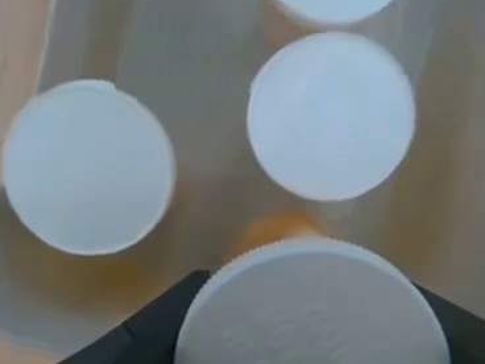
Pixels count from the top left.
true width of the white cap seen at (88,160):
4.5 centimetres.
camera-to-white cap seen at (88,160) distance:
11.1 centimetres.
